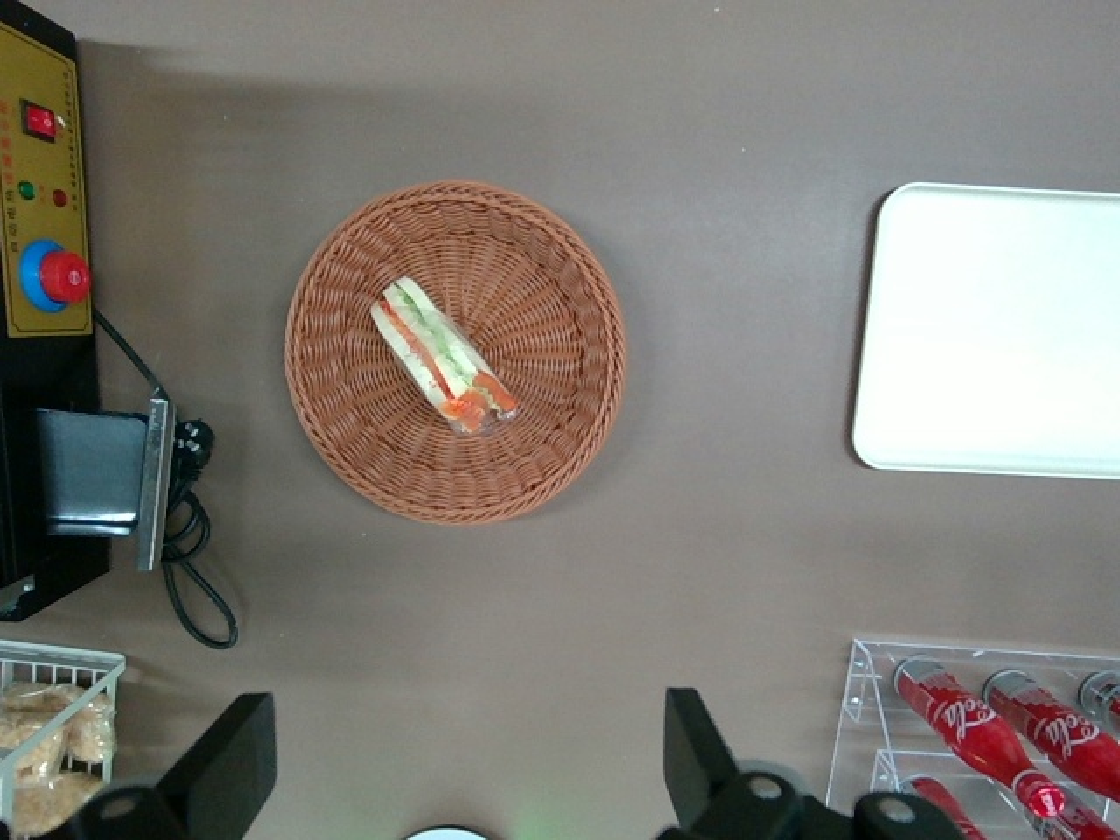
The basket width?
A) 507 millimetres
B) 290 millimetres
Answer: B
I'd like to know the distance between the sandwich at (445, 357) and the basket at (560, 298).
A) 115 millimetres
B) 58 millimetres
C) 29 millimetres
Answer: A
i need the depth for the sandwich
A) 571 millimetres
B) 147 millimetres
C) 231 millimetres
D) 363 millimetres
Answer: A
